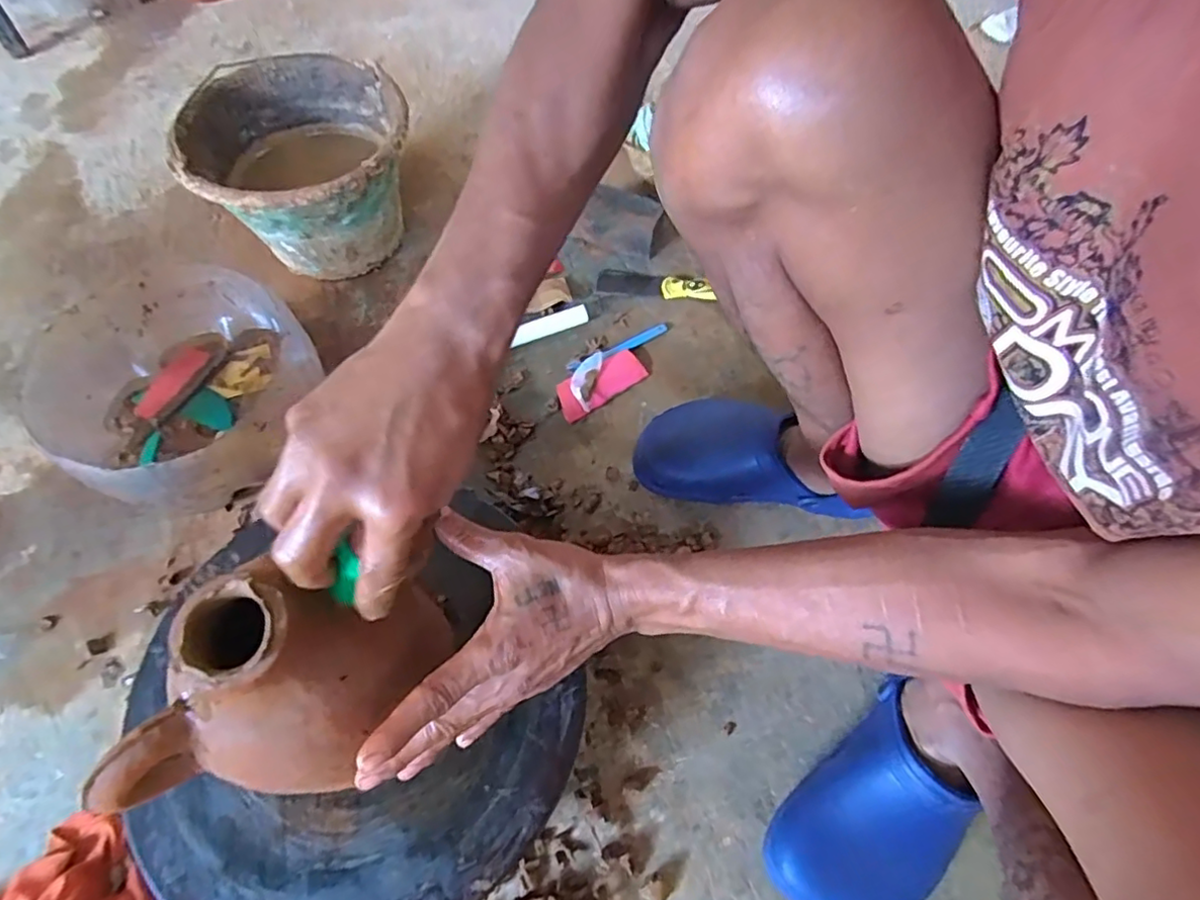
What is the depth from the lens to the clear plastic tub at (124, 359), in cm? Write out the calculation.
Edges: (23, 376), (323, 376)
True size across the view ≈ 31.2 cm
Size in the image = 323 - 23 = 300 px
Focal length ≈ 610 px
Depth = focal length * true size / size in the image = 610 * 31.2 / 300 = 63.4 cm
